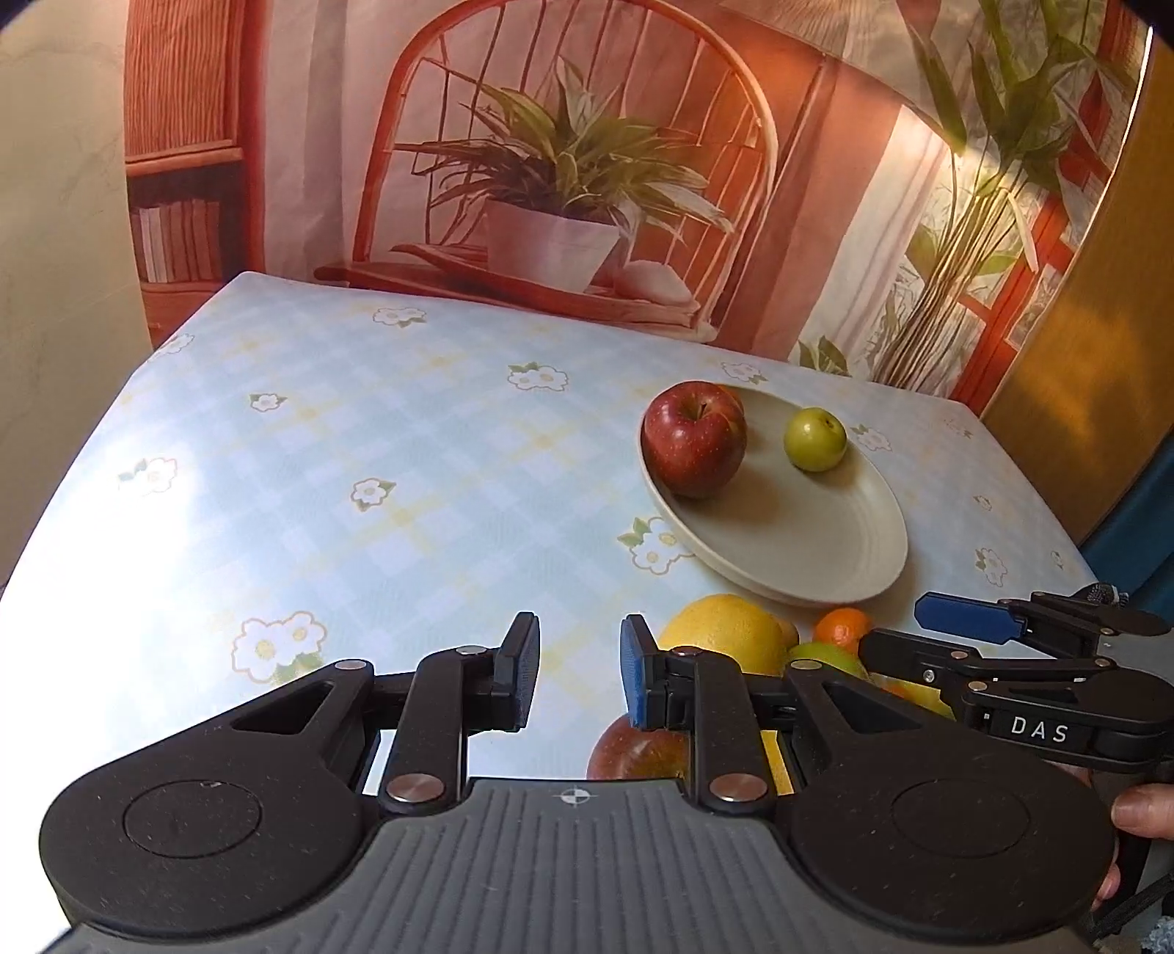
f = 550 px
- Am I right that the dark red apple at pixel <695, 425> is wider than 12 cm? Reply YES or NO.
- NO
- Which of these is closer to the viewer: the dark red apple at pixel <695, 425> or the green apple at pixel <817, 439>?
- the dark red apple
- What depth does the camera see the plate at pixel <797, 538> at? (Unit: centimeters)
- approx. 33.2 cm
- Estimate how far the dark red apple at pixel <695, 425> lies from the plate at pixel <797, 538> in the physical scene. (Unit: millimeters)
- approx. 105 mm
